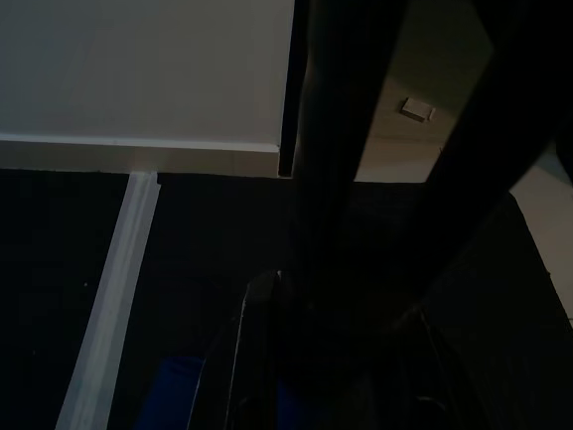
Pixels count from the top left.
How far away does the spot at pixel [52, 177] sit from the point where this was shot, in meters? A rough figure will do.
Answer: 0.80 meters.
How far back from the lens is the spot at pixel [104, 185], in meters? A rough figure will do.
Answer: 0.80 meters.
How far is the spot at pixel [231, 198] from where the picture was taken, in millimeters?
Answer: 817 millimeters.
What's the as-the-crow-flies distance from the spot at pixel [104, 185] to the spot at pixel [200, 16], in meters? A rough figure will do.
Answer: 0.40 meters.
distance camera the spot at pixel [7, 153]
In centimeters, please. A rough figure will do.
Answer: 78 centimeters.
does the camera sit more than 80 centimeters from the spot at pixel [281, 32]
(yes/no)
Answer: No.
